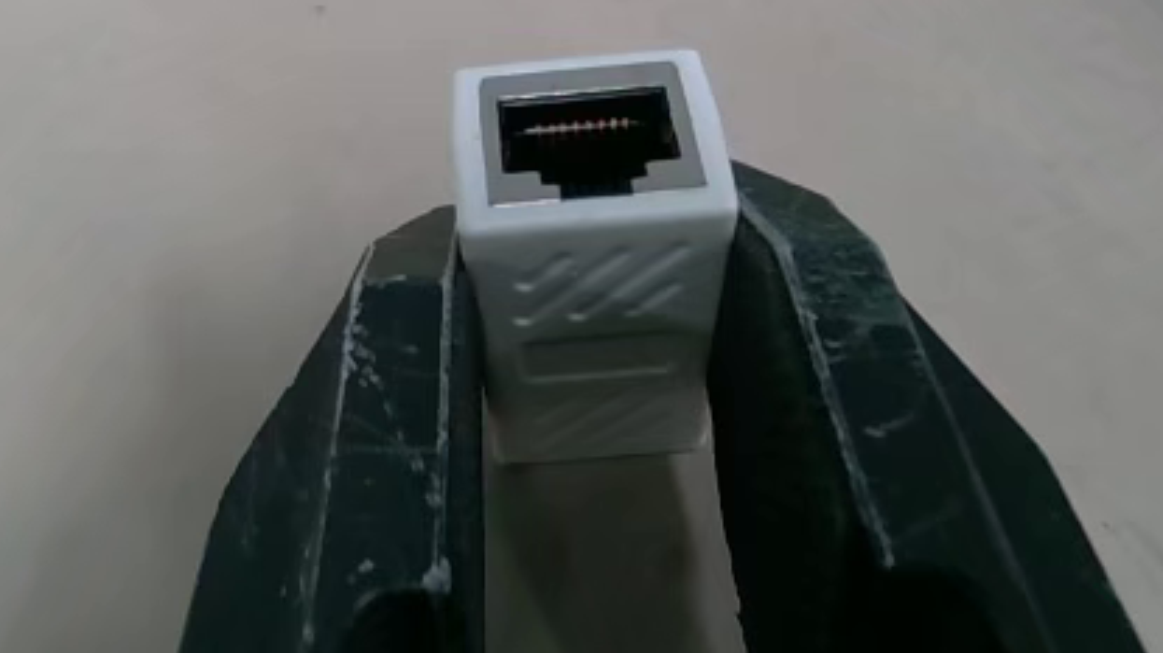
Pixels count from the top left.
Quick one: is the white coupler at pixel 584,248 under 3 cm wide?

yes

